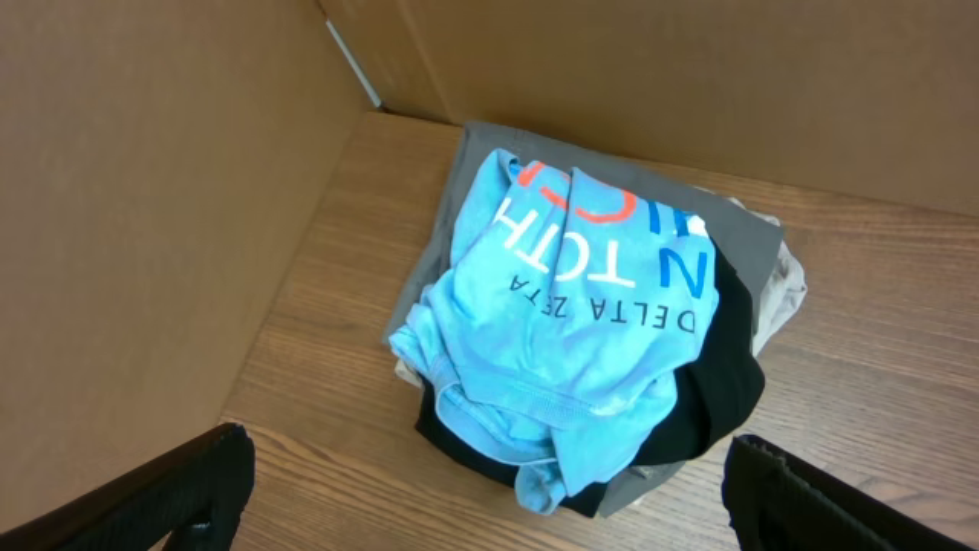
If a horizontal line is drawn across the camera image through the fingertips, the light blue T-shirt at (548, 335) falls above it.
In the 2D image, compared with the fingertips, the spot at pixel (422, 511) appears lower.
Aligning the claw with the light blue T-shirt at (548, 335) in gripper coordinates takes 38 millimeters to the right and 108 millimeters down.
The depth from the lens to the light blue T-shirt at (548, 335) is 330 millimeters.
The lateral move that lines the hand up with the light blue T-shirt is 38 millimeters to the right.
